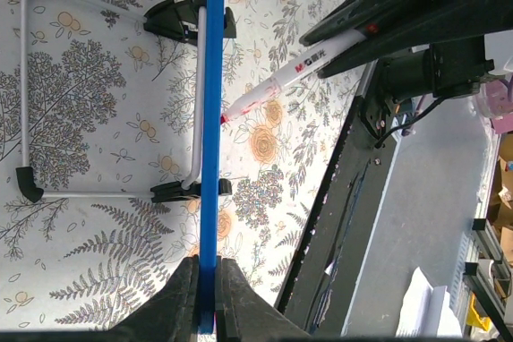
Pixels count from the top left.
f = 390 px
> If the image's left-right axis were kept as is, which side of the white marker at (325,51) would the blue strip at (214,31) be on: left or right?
left
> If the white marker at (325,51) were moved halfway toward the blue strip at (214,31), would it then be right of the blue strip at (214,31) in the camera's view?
yes
